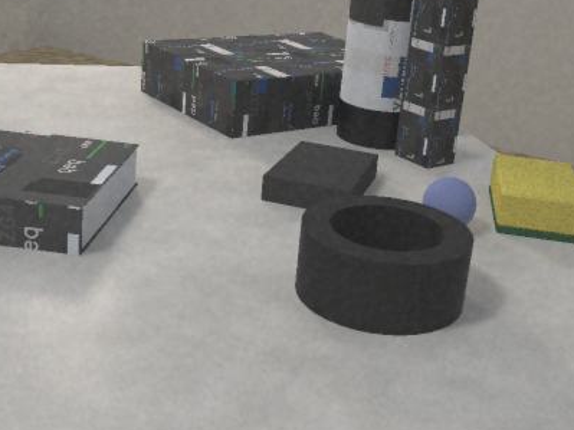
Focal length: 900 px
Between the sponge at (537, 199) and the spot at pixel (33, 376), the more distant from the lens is the sponge at (537, 199).
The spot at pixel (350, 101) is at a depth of 36 inches.
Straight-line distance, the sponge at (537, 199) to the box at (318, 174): 7 inches.
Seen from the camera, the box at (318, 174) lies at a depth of 29 inches.
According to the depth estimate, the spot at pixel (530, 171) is 30 inches from the camera.
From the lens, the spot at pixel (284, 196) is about 29 inches away.
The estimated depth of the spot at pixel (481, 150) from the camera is 37 inches.
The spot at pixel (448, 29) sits 32 inches from the camera.
